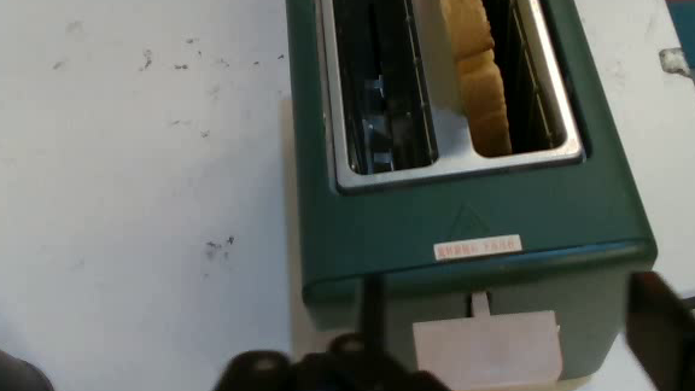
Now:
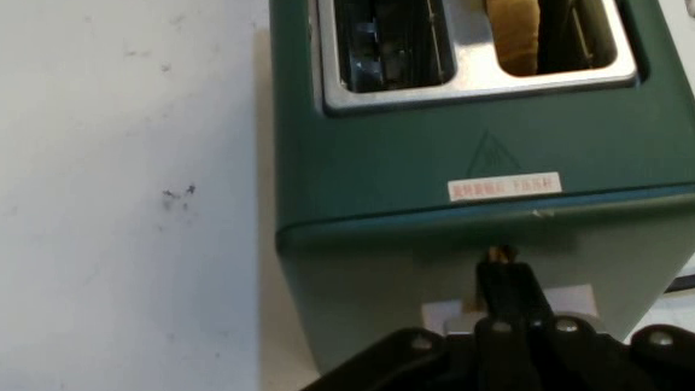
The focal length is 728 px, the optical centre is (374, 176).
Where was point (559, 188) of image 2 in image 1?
[519, 247]
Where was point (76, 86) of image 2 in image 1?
[129, 152]
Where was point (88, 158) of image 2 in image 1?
[141, 216]
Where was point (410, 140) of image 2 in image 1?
[404, 212]
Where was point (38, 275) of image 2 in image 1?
[103, 319]
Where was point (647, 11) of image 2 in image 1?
[592, 99]
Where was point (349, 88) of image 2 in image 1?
[356, 170]
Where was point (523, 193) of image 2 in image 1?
[492, 252]
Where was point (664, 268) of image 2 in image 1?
[616, 305]
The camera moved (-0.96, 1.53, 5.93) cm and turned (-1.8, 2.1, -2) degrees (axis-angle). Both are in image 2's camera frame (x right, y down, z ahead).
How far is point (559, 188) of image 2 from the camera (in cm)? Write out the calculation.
In image 1: (519, 247)
Lens distortion: small
Corrected for the turn = (519, 247) rotated by (1.8, -2.1, 2) degrees = (489, 228)
Disparity in x = 489 - 559 = -70 px
Pixels from centre = 489 - 374 = 115 px
Depth = (focal length × move right - pixels from centre × move ahead) / disparity = (728 × (-0.96) - 115 × 5.93) / (-70) = (-698.88 - 681.95) / (-70) = -1380.83 / (-70) = 19.7 cm
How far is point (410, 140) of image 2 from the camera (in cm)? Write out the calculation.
In image 1: (404, 212)
Lens distortion: small
Corrected for the turn = (404, 212) rotated by (1.8, -2.1, 2) degrees = (376, 190)
Disparity in y = 190 - 140 = 50 px
Pixels from centre = 190 - 176 = 14 px
Depth = (focal length × move down - pixels from centre × move ahead) / disparity = (728 × 1.53 - 14 × 5.93) / 50 = (1113.84 - 83.02) / 50 = 1030.82 / 50 = 20.6 cm
